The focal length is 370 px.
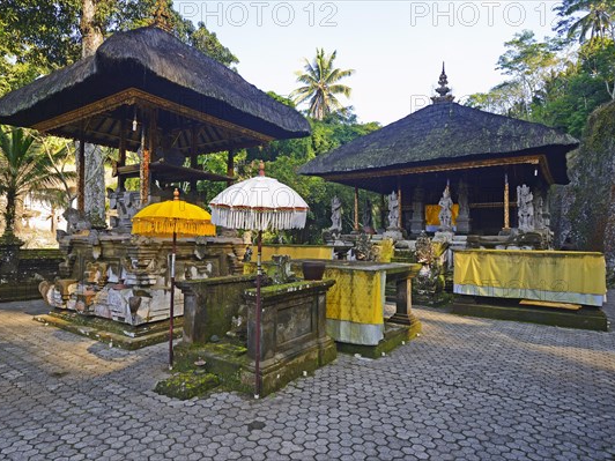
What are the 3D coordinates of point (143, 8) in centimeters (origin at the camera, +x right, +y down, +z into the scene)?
(-739, -1002, 1652)

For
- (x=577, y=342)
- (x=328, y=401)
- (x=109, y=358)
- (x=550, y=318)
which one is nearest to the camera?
(x=328, y=401)

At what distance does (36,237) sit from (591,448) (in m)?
40.6

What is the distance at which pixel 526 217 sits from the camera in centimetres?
1493

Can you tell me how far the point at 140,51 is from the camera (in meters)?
6.46

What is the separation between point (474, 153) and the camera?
540 inches

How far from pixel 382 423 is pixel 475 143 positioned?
12.9m

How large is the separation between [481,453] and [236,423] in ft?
7.32

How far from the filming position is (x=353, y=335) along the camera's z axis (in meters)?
6.00

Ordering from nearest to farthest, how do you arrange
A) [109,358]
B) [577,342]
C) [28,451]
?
1. [28,451]
2. [109,358]
3. [577,342]

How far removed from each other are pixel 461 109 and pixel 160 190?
14244 mm

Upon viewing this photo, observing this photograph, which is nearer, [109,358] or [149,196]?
[109,358]

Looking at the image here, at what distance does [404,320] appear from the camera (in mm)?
7306

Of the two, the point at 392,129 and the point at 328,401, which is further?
the point at 392,129

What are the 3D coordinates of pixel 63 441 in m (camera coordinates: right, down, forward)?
(-2.21, 1.91, 3.28)

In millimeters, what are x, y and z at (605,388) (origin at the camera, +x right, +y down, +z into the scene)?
(3739, 1992, 4847)

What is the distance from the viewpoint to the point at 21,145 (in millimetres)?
14210

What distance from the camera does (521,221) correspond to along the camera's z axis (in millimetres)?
15065

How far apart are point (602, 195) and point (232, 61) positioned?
23.2 metres

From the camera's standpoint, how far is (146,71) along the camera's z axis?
661 cm

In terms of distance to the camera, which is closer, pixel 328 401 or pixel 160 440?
pixel 160 440

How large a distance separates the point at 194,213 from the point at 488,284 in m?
7.52

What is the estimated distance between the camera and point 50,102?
319 inches
